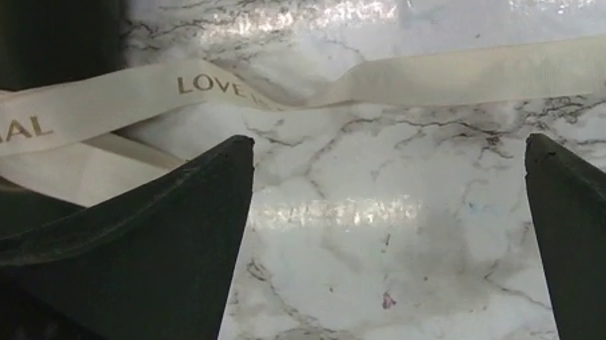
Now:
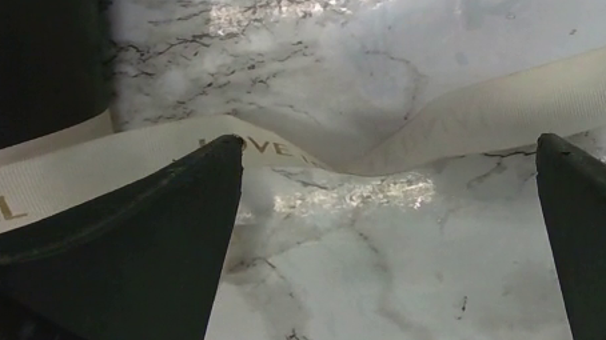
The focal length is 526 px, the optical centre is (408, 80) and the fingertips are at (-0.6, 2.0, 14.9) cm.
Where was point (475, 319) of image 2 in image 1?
[396, 252]
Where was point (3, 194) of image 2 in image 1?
[36, 114]
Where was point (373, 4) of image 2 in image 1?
[334, 5]
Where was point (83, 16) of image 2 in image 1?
out of view
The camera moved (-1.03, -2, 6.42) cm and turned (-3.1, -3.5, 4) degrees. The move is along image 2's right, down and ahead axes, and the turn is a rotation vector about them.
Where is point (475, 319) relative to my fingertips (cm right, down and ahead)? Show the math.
Match in image 1: (396, 252)
Lens distortion: small
Without the rotation = (396, 252) rotated by (3.1, 3.5, -4) degrees = (439, 221)
Shift in y = 221 - 319 = -98 px
Pixels from centre = 221 - 80 = 141 px
Depth = (focal length · move down - pixels from centre · move ahead) / shift = (526 · (-2) - 141 · 6.42) / (-98) = (-1052 - 905.22) / (-98) = -1957.22 / (-98) = 20.0 cm
Right of the camera = (x - centre x) · depth / focal length = (475 - 408) · 20.0 / 526 = 2.5 cm
Down from the camera = (y - centre y) · depth / focal length = (319 - 80) · 20.0 / 526 = 9.1 cm
Offset = (right, down, depth) - fingertips = (2.5, 9.1, 20.0) - (-0.6, 2.0, 14.9) = (3.1, 7.1, 5.1) cm
Is that point where the fingertips would close? no
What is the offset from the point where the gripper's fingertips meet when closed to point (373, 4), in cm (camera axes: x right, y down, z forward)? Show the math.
Match in image 1: (334, 5)
Lens distortion: small
Without the rotation = (334, 5) rotated by (3.1, 3.5, -4) degrees = (360, -19)
Shift in y = -19 - 4 = -23 px
Pixels from centre = -19 - 80 = -99 px
Depth = (focal length · move down - pixels from centre · move ahead) / shift = (526 · (-2) - (-99) · 6.42) / (-23) = (-1052 - (-635.58)) / (-23) = -416.42 / (-23) = 18.1 cm
Right of the camera = (x - centre x) · depth / focal length = (373 - 408) · 18.1 / 526 = -1.2 cm
Down from the camera = (y - centre y) · depth / focal length = (4 - 80) · 18.1 / 526 = -2.6 cm
Offset = (right, down, depth) - fingertips = (-1.2, -2.6, 18.1) - (-0.6, 2.0, 14.9) = (-0.6, -4.6, 3.2) cm
Is that point where the fingertips would close? no
